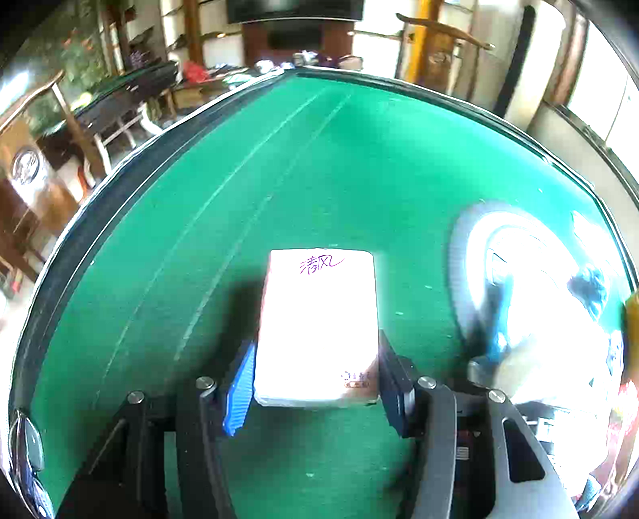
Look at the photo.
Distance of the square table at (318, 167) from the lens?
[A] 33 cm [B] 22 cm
[B] 22 cm
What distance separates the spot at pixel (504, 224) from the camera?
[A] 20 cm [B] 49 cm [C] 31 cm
[A] 20 cm
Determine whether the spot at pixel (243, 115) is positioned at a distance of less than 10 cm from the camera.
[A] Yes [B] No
[B] No
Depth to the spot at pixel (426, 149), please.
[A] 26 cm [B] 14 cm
[A] 26 cm
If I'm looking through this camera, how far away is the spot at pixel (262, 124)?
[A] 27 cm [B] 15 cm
[A] 27 cm
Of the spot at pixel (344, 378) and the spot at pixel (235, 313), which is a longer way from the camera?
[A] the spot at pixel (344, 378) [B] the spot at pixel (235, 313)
[B] the spot at pixel (235, 313)
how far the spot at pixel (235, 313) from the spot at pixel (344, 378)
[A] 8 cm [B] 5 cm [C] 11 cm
[A] 8 cm
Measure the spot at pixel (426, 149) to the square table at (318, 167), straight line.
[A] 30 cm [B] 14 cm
[B] 14 cm
